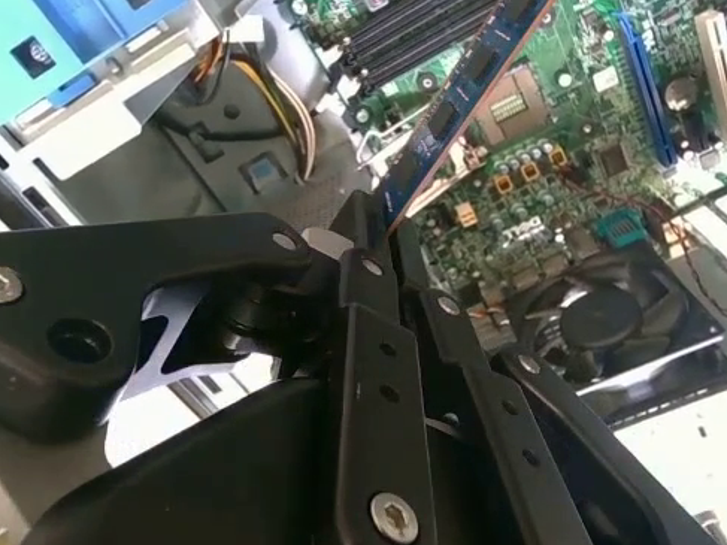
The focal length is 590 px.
1. Let me know the depth of the round black fan at (624, 315).
A. 183 mm
B. 318 mm
C. 554 mm
D. 965 mm
B
2. What's the range from the camera to the ram at (482, 60)?
A. 83 mm
B. 230 mm
C. 381 mm
D. 138 mm
D
3. Depth reading at pixel (239, 412)?
A. 52 mm
B. 112 mm
C. 36 mm
D. 77 mm
D
4. Which is closer to the camera if you compare pixel (279, 329) and the green motherboard at (579, 114)?
A. the green motherboard at (579, 114)
B. pixel (279, 329)
B
5. Depth comparison between pixel (630, 279) and pixel (8, 360): which is farther?
A. pixel (630, 279)
B. pixel (8, 360)
A
6. Report the depth value at pixel (76, 188).
A. 490 mm
B. 109 mm
C. 52 mm
D. 232 mm
D
7. Estimate the distance that separates the round black fan at (624, 315) and pixel (279, 329).
A. 484 mm
B. 261 mm
B
